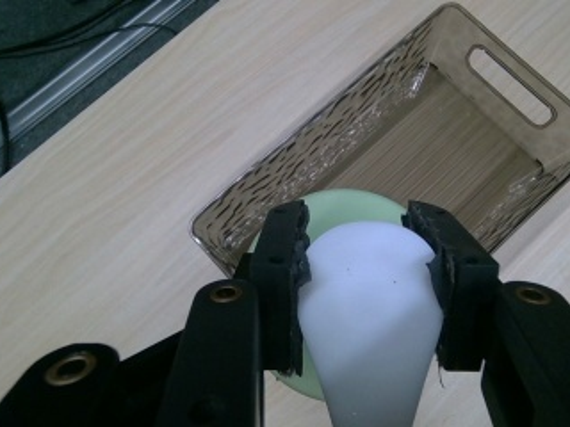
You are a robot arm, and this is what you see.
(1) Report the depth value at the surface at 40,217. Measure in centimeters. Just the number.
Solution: 37.8
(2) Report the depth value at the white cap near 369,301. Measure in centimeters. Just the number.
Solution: 8.2
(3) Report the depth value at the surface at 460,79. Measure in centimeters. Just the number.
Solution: 33.5
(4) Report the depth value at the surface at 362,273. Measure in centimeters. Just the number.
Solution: 8.7
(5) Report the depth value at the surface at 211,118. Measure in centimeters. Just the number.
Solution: 37.6
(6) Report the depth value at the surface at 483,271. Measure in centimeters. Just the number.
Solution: 7.5
